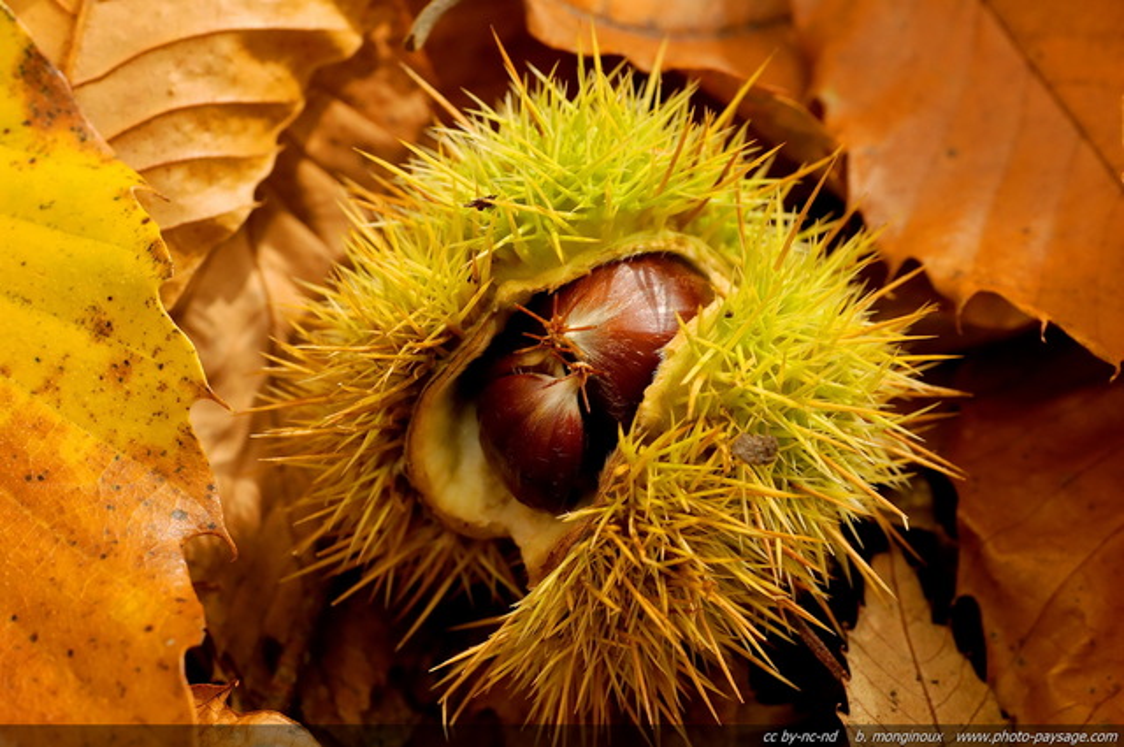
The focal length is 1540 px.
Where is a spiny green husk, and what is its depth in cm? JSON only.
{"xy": [675, 464], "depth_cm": 16.8}
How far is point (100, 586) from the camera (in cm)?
16.5
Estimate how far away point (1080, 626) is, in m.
0.189
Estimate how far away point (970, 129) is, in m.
0.205
